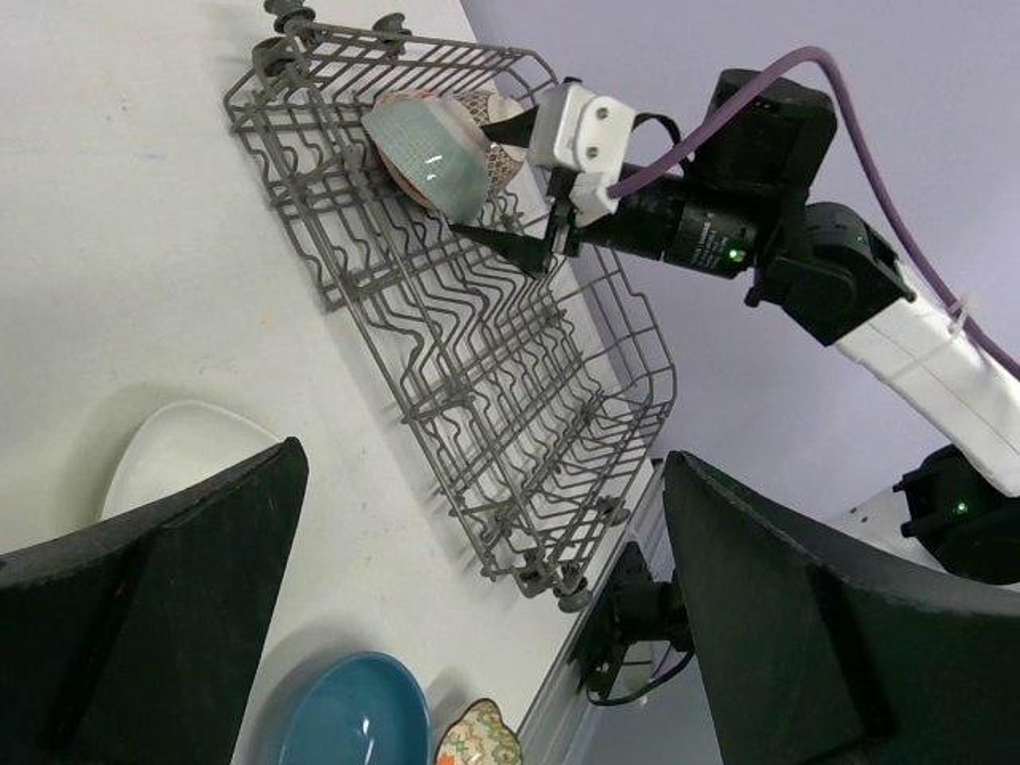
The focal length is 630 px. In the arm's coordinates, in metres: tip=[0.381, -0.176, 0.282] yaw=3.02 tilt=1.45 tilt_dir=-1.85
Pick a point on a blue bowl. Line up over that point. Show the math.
Blue bowl: at (362, 716)
Going straight down, the gripper lands at: (54, 581)
Gap right in the image ≈ 0.194 m
Gap up in the image ≈ -0.055 m
Image right, in the arm's axes = (cos(yaw), sin(yaw)) = (cos(3.02), sin(3.02)) = (-0.993, 0.121)
Image up, in the arm's axes = (-sin(yaw), cos(yaw)) = (-0.121, -0.993)
Move = gap right × image right + gap up × image up = 0.194 × (-0.993, 0.121) + (-0.055) × (-0.121, -0.993) = (-0.186, 0.078) m
Goal = tip + move = (0.381, -0.176) + (-0.186, 0.078) = (0.195, -0.098) m
Distance to move = √((-0.186)² + 0.078²) = 0.202 m
Lined up to begin with (within 0.02 m)? 0.202 ≥ 0.02, so no
